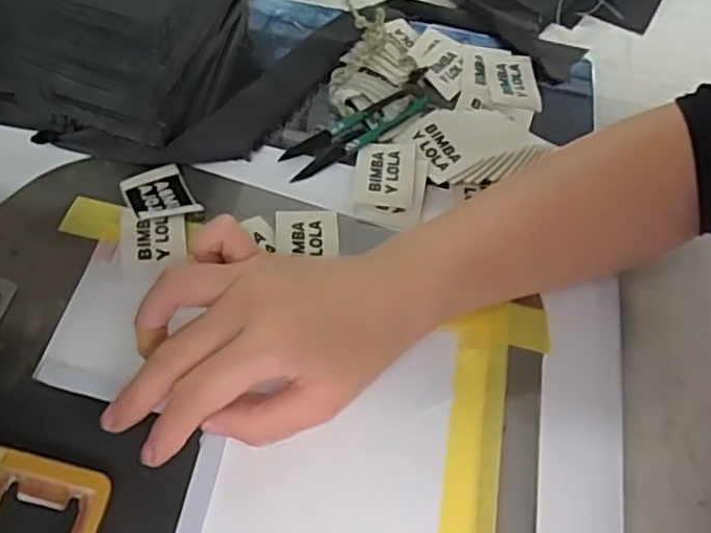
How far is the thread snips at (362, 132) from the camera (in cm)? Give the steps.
Edges: (292, 180), (442, 96)
Actual span ≈ 10.6 cm
Span in pixels = √((442 - 292)² + (180 - 96)²) = 172 px
Focal length ≈ 680 px
Depth = focal length × actual span / span in pixels = 680 × 10.6 / 172 = 41.9 cm
